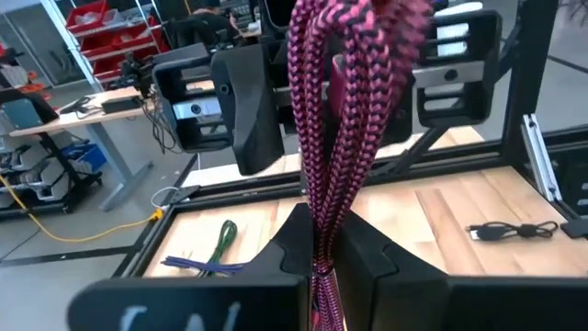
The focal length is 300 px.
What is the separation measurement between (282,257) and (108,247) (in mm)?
2446

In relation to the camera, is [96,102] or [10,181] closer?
[96,102]

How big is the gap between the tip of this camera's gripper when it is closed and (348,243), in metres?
0.032

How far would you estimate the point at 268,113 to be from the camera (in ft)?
0.426

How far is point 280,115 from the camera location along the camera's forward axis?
17.2 centimetres

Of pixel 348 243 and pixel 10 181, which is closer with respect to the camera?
pixel 348 243

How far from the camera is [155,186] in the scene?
2671mm

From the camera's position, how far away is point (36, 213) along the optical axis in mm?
2598

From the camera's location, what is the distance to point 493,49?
0.461 feet

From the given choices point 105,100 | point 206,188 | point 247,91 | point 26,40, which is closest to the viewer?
point 247,91

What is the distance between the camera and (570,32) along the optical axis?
10.989 feet

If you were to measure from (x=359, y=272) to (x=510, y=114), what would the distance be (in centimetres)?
60.5

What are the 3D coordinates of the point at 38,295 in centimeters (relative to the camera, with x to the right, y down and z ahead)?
(-159.3, 78.3, 181.5)

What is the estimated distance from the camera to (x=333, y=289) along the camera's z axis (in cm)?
10.2

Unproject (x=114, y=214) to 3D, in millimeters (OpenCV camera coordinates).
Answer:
(-1494, 379, 2421)

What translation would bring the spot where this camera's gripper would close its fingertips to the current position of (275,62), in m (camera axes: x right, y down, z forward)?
(-0.022, -0.076, 0.052)

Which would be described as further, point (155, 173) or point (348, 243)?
point (155, 173)

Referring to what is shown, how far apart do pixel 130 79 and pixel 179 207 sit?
1.600 meters

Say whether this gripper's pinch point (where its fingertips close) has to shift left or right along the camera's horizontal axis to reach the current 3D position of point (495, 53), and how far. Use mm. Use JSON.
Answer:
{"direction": "right", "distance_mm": 85}

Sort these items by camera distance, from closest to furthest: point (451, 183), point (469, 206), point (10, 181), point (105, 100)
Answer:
point (469, 206) < point (451, 183) < point (105, 100) < point (10, 181)

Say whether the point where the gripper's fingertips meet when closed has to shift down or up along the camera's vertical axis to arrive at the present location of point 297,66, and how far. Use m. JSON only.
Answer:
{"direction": "up", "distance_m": 0.045}

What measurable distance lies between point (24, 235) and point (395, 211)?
3115 mm

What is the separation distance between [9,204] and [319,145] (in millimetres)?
3565

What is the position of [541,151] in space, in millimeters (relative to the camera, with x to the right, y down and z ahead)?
(423, -30, 508)

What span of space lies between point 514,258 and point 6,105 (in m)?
2.859

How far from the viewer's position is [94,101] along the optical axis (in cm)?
220.6

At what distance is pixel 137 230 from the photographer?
7.112 feet
